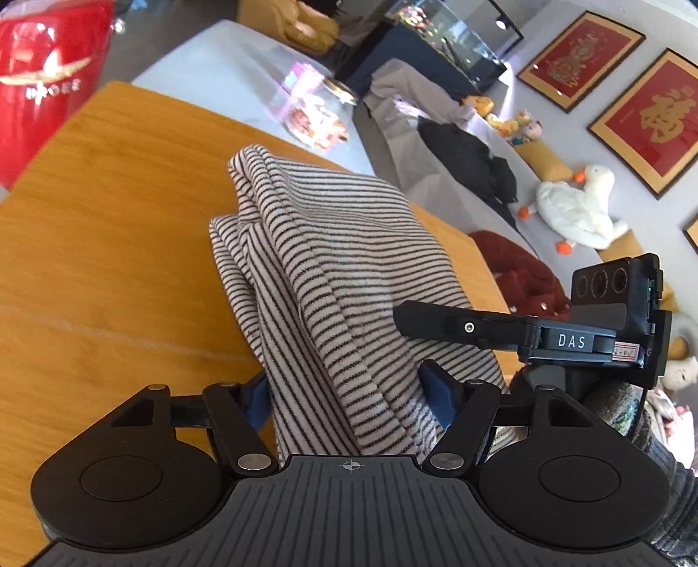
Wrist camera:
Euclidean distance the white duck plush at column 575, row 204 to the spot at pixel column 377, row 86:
139.3cm.
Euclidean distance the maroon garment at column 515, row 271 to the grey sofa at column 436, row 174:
57.0cm.
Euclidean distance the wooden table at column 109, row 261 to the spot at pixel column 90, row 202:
4.8cm.
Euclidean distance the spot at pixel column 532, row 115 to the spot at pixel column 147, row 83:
232.8cm.
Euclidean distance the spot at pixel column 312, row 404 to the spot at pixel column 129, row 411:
6.3cm.
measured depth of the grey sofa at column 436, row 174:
124.1cm.
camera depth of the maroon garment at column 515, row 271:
87.3cm.
